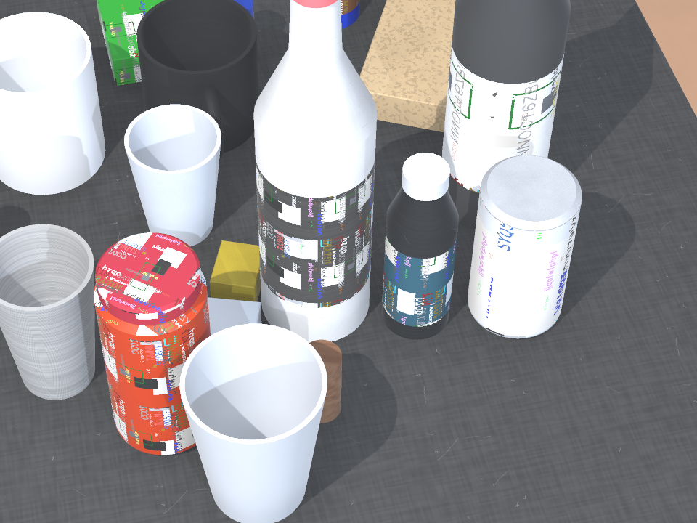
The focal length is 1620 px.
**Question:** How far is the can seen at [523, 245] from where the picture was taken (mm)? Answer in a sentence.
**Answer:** Relative to the camera, the can seen at [523, 245] sits at a depth of 1044 mm.

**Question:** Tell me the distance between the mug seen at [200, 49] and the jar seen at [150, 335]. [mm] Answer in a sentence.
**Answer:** The real-world distance between the mug seen at [200, 49] and the jar seen at [150, 335] is approximately 371 mm.

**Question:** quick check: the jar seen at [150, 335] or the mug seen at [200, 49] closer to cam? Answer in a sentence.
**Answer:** Of the jar seen at [150, 335] and the mug seen at [200, 49], the one in front from the camera's view is the jar.

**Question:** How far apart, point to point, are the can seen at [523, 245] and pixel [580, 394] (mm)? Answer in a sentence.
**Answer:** The distance of the can seen at [523, 245] from pixel [580, 394] is about 120 mm.

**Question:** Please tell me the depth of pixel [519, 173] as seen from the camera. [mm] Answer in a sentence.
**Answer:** From the look of it, pixel [519, 173] is 1057 mm from the camera.

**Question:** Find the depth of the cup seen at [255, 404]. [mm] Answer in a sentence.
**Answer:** From the lens, the cup seen at [255, 404] is about 1033 mm away.

